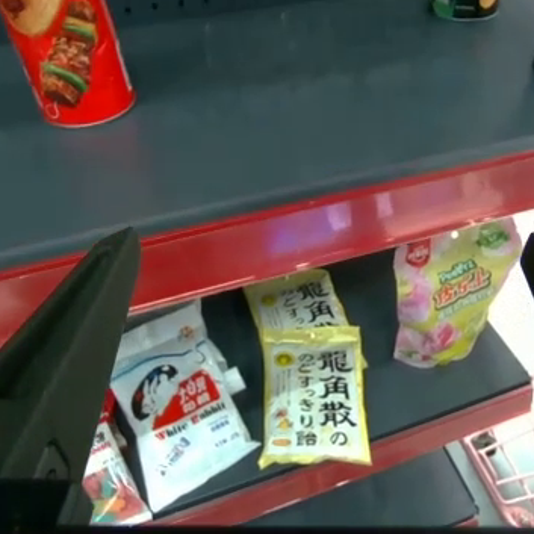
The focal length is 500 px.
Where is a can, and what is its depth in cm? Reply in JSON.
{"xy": [58, 18], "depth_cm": 28.9}
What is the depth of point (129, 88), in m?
0.35
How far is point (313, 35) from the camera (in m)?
0.45
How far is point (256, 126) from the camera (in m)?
0.34
